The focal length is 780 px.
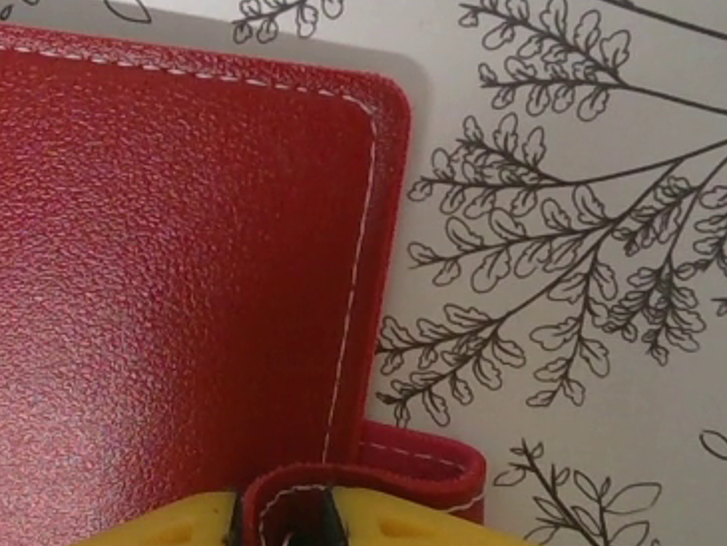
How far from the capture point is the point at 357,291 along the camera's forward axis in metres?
0.09

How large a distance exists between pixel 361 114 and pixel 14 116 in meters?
0.04

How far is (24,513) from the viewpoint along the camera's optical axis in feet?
0.33

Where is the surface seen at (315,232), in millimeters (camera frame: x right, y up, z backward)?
(-6, 5, -90)

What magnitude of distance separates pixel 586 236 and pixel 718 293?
0.02 meters

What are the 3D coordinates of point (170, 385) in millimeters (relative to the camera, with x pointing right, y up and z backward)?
(-24, -14, -94)

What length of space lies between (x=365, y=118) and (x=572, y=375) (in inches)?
1.52

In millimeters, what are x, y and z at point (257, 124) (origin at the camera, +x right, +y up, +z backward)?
(-12, 17, -88)

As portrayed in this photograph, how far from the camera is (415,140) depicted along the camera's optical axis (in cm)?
9.0

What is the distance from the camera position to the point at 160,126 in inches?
3.46

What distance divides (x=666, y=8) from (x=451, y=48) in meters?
0.02

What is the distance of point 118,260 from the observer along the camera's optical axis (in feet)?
0.30

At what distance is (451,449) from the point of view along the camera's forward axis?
0.319ft

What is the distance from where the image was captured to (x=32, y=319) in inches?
3.69

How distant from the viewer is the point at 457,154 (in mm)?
90

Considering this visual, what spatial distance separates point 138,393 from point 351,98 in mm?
44

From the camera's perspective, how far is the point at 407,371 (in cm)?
9.6

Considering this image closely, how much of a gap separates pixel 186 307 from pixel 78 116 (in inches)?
1.03
